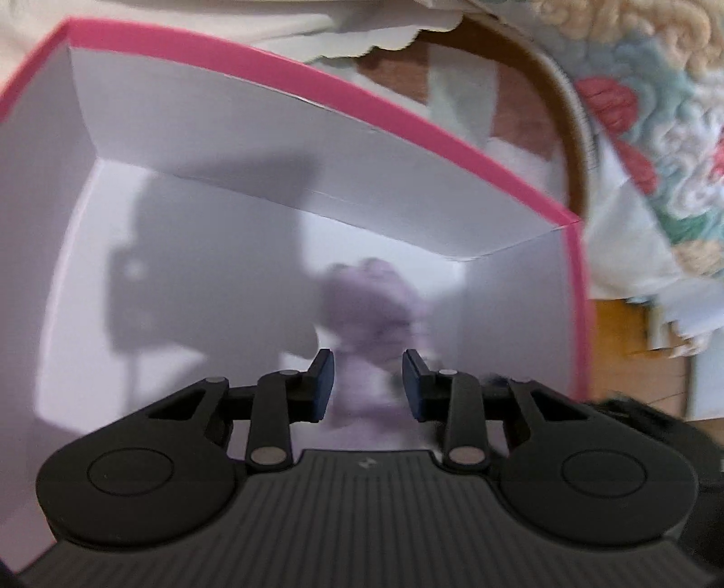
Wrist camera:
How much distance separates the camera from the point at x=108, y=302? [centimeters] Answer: 13.1 cm
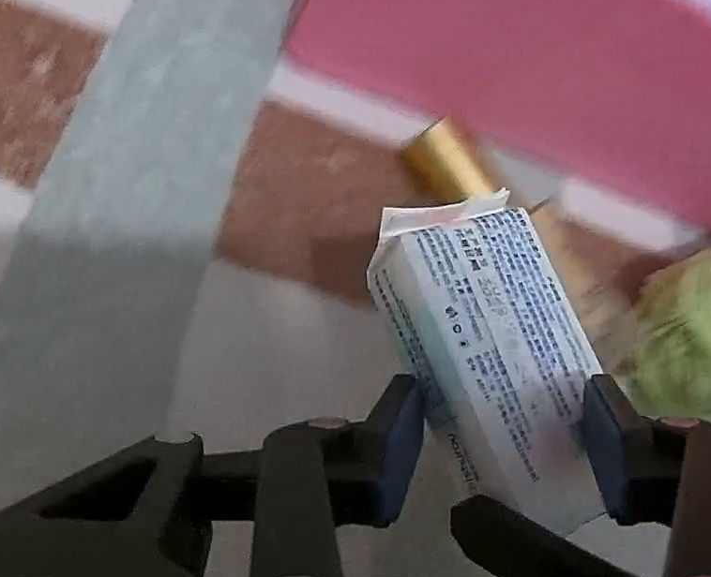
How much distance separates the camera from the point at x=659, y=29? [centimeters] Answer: 20.1 cm
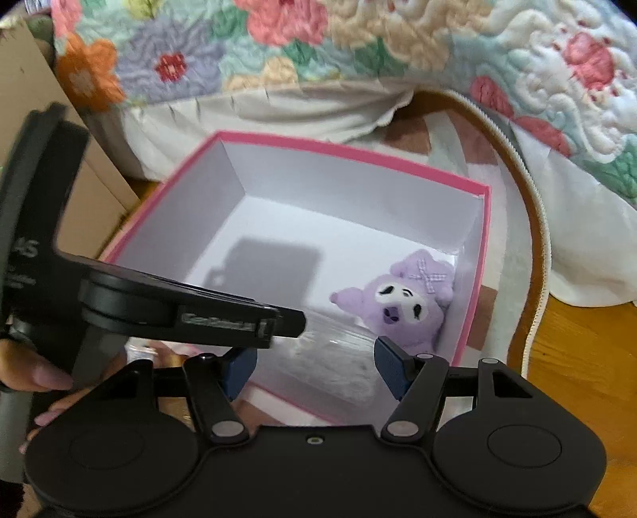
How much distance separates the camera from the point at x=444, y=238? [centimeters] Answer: 26.8 cm
